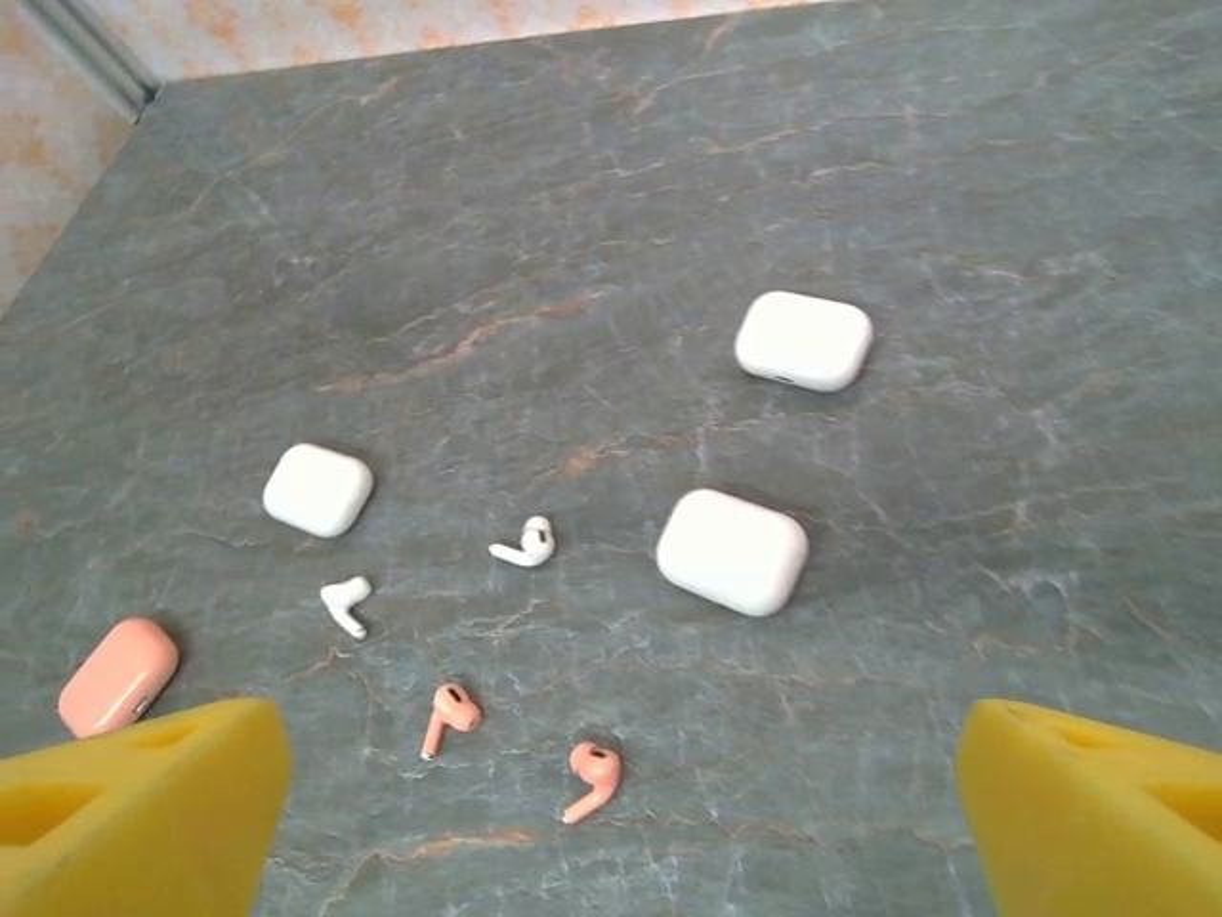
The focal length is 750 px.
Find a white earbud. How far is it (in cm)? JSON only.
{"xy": [537, 549], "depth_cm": 34.4}
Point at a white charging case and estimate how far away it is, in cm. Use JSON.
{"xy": [736, 553], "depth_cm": 30.6}
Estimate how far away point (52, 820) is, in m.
0.07
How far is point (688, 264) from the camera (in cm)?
41.0
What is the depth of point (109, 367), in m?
0.53
